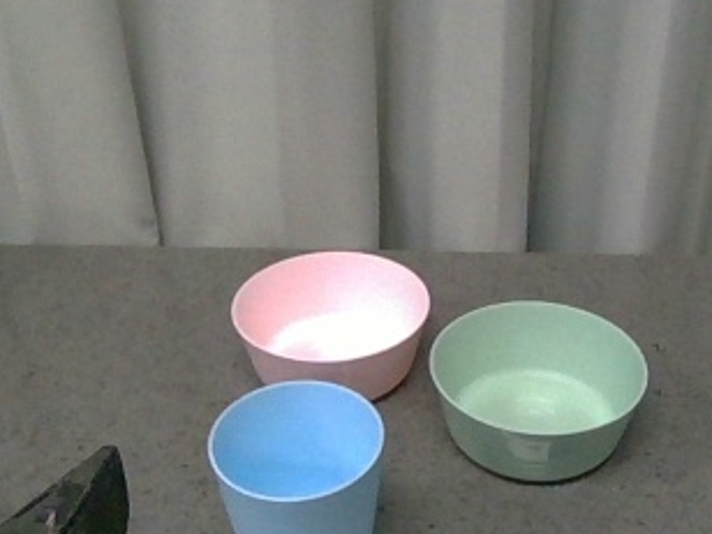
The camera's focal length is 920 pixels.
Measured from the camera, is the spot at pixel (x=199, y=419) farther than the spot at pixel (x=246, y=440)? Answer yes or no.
yes
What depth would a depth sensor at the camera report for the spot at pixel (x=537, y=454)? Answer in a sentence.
The camera is separated from the spot at pixel (x=537, y=454) by 18.2 inches.
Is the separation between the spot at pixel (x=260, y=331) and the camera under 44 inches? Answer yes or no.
yes
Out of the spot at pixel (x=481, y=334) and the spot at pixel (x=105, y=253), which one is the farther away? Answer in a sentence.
Comparing the spot at pixel (x=481, y=334) with the spot at pixel (x=105, y=253), the object at greater depth is the spot at pixel (x=105, y=253).
